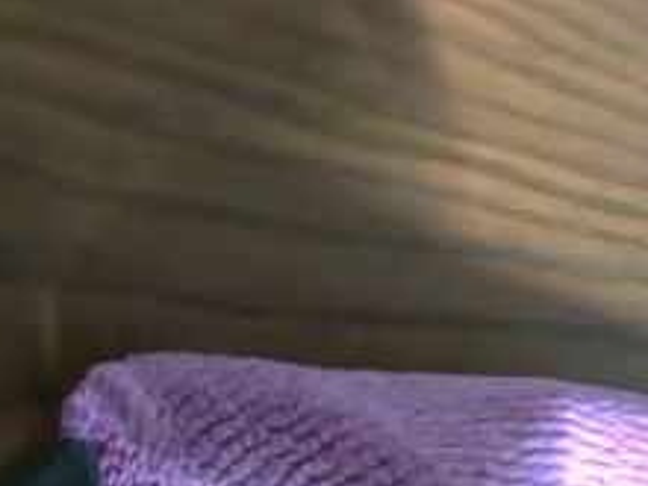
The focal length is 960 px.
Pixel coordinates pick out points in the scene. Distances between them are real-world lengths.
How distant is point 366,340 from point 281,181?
30mm

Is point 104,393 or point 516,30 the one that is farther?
point 516,30

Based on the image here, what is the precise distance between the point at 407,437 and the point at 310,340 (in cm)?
2.4

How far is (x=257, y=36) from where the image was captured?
0.406ft

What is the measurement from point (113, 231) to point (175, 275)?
0.034 ft

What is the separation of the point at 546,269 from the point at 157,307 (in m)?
0.086

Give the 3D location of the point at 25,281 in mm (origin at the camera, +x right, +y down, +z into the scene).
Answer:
(-32, 4, 106)

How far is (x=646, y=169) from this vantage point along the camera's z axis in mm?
202

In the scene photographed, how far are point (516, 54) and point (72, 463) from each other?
10.3 centimetres

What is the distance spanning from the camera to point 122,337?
0.116 m

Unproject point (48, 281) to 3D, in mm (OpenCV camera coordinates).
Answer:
(-30, 4, 108)

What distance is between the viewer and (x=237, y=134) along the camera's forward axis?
0.123 m

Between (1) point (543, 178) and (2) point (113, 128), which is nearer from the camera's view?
(2) point (113, 128)

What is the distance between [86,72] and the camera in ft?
0.354

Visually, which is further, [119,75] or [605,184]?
[605,184]

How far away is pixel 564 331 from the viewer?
0.607ft

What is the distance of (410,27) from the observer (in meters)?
0.144

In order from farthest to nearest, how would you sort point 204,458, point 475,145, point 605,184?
point 605,184, point 475,145, point 204,458

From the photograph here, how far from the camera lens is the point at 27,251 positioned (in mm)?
106

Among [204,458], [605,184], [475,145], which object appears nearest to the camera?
[204,458]

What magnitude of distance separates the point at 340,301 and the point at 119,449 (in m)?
0.042

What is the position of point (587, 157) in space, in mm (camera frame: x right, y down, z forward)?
(52, -17, 185)

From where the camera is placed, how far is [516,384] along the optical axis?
0.459ft
